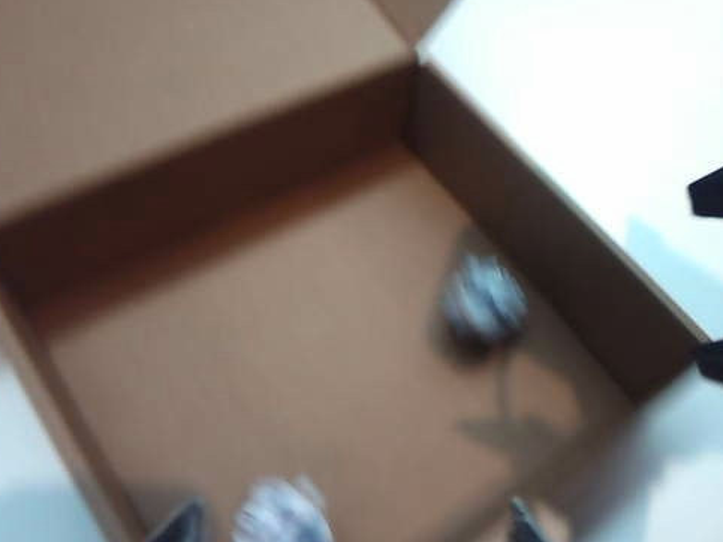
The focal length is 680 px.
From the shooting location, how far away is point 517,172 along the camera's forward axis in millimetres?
295

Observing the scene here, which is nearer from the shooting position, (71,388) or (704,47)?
(71,388)

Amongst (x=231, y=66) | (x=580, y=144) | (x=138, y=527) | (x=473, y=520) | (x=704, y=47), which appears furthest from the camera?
(x=704, y=47)

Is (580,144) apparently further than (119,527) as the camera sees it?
Yes

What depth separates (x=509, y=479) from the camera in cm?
27.9

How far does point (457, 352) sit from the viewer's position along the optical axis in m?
0.304

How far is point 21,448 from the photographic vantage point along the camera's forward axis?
0.271m

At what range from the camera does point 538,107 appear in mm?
385

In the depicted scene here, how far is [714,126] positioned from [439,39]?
0.173m

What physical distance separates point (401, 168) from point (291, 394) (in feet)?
0.435

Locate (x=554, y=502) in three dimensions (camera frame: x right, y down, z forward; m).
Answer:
(0.080, 0.095, 0.277)

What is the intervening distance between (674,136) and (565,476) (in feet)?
0.711

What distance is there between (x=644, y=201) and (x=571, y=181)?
42 mm

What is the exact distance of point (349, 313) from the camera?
0.309m

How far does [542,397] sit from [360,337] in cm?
8.6

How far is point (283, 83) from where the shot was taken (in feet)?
0.963

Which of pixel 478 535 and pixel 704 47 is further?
pixel 704 47

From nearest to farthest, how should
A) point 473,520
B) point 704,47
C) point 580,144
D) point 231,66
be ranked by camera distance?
point 473,520
point 231,66
point 580,144
point 704,47

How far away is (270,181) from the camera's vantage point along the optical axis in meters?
0.325

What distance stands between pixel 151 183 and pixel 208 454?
0.360 ft

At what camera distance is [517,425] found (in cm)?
29.0

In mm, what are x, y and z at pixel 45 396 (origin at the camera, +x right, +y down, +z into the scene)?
(-97, 39, 223)

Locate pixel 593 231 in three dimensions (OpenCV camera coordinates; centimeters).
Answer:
(9.4, -1.6, 26.9)
